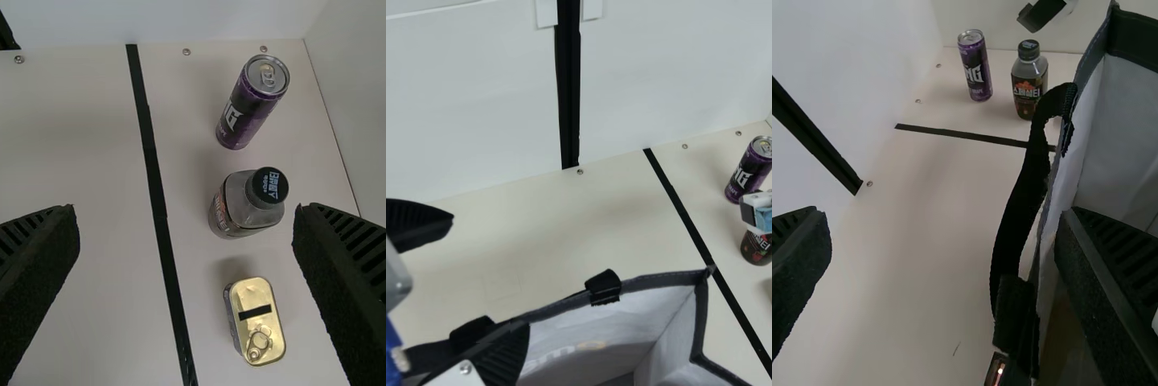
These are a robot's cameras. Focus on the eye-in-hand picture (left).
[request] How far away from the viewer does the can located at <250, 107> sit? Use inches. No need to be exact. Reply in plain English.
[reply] Looking through the camera, the can located at <250, 107> is about 15 in away.
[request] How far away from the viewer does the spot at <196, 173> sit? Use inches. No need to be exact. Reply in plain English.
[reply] Looking through the camera, the spot at <196, 173> is about 19 in away.
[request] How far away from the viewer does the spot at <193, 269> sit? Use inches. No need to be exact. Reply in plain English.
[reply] Looking through the camera, the spot at <193, 269> is about 17 in away.
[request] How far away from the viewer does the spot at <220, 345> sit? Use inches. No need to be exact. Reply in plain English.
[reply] Looking through the camera, the spot at <220, 345> is about 16 in away.
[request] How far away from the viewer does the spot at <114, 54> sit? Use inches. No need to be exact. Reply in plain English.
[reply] Looking through the camera, the spot at <114, 54> is about 20 in away.
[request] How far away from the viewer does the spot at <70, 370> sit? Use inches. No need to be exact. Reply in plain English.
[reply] Looking through the camera, the spot at <70, 370> is about 15 in away.
